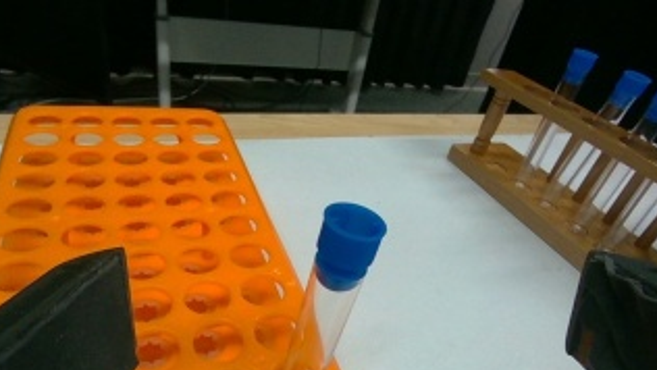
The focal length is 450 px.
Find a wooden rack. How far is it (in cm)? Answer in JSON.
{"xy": [489, 161], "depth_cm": 40.6}
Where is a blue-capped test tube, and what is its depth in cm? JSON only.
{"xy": [354, 227], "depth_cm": 11.6}
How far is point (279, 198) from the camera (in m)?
0.329
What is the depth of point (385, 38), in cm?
228.7
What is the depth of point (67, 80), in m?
1.560
